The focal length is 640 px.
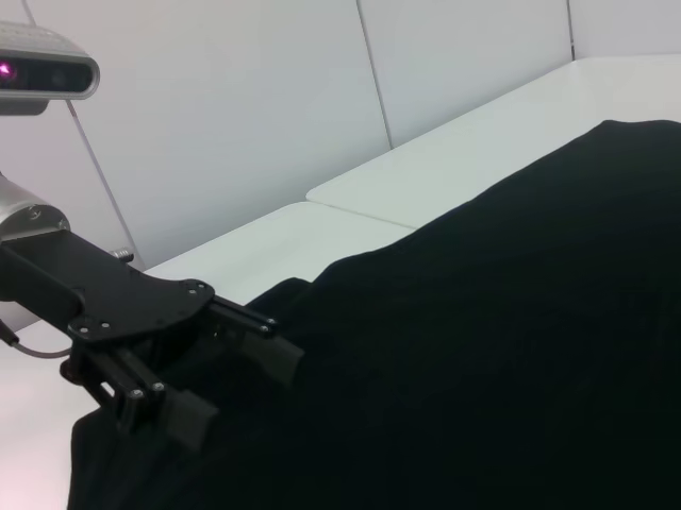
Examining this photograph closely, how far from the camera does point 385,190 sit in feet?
2.56

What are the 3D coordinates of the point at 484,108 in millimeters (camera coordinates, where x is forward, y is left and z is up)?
(986, -210, 226)

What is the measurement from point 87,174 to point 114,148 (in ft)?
0.14

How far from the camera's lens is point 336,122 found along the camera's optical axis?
0.89 m

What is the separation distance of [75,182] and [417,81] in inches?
19.35

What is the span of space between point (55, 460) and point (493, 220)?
16.46 inches

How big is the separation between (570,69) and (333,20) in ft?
1.37

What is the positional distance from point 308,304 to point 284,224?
9.36 inches

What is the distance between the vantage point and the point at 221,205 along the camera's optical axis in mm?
841

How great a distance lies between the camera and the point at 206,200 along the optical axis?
0.83 m

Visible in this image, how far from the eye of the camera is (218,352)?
50.9 cm

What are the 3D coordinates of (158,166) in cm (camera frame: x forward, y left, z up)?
(78.8, 23.0, 11.0)

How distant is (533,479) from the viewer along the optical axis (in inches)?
12.94

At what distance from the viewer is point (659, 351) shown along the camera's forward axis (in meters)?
0.39

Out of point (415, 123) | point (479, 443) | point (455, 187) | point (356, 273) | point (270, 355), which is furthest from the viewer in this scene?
point (415, 123)

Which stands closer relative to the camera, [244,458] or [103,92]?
[244,458]

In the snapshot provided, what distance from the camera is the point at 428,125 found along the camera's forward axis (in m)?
0.97

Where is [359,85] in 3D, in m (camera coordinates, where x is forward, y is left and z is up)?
(0.897, -0.017, 0.238)

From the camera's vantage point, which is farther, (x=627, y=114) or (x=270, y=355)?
(x=627, y=114)

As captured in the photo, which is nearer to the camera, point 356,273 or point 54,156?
point 356,273

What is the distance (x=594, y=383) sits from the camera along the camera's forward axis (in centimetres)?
38.0

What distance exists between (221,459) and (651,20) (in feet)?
2.92

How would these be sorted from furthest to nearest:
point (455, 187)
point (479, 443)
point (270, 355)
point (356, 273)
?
point (455, 187) → point (356, 273) → point (270, 355) → point (479, 443)
